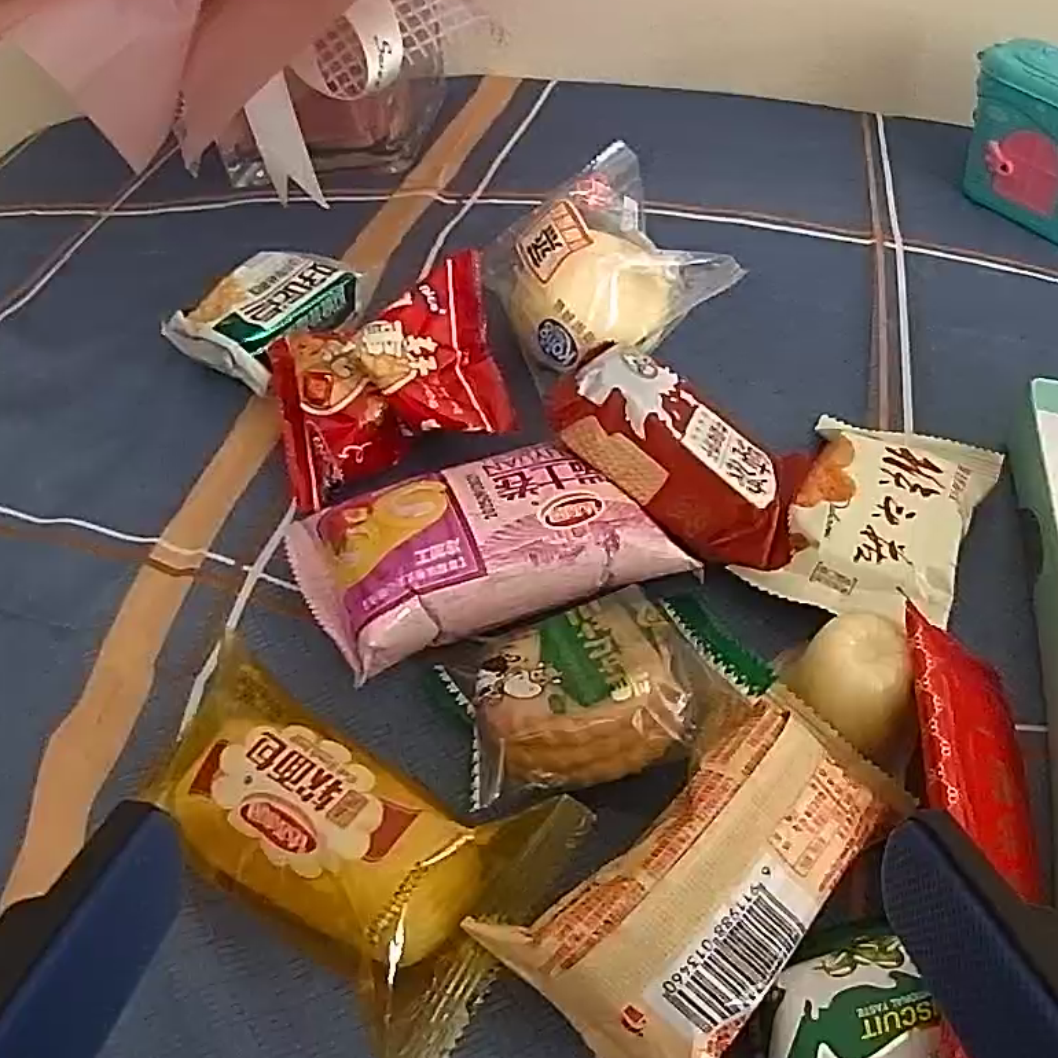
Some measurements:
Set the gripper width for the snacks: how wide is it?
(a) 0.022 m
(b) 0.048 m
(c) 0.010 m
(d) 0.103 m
(b) 0.048 m
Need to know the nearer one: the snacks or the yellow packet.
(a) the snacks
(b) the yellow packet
(b) the yellow packet
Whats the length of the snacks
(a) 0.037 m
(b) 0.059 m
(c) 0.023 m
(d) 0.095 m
(d) 0.095 m
